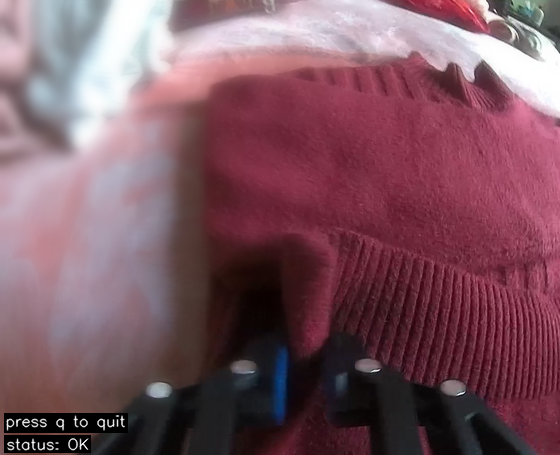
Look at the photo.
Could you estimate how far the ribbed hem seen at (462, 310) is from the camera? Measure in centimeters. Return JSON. {"result_cm": 11.0}
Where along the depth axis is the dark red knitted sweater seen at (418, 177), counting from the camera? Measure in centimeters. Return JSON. {"result_cm": 15.2}
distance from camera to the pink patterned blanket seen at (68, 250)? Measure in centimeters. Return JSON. {"result_cm": 17.0}
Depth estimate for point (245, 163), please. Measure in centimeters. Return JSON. {"result_cm": 16.3}
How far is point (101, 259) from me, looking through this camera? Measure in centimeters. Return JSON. {"result_cm": 16.4}
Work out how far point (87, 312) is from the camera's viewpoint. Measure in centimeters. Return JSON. {"result_cm": 14.5}
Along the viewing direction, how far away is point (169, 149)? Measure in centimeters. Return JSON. {"result_cm": 20.8}
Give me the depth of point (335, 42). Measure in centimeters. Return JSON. {"result_cm": 28.4}
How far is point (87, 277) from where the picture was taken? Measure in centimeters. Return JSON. {"result_cm": 15.8}
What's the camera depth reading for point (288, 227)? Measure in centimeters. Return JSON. {"result_cm": 13.8}
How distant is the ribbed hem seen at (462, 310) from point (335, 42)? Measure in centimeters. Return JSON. {"result_cm": 32.2}
